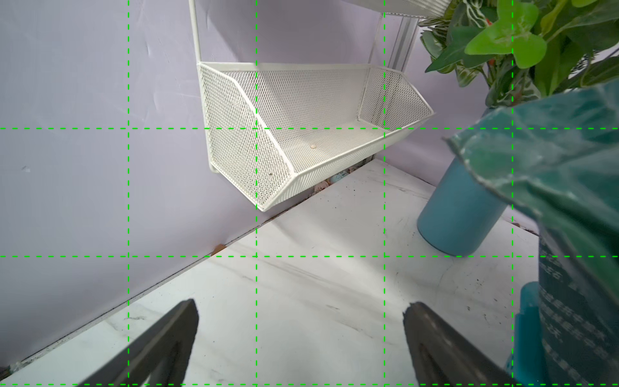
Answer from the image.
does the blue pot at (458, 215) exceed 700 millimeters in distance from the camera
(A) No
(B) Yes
(A)
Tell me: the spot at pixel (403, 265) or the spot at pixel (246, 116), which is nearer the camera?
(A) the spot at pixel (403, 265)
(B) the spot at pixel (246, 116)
(B)
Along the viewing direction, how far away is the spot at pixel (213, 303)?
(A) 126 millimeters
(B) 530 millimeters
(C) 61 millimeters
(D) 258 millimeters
(D)
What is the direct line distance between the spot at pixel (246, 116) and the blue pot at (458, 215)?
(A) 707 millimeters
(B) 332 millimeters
(B)
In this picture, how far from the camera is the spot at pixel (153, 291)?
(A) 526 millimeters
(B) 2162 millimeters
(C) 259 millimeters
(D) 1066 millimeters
(C)
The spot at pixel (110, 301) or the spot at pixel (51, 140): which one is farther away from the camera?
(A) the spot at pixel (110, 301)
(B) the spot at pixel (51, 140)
(A)
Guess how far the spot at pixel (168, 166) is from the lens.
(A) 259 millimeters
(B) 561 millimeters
(A)
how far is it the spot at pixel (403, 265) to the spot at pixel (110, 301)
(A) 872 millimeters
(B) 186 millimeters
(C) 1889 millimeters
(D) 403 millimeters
(D)
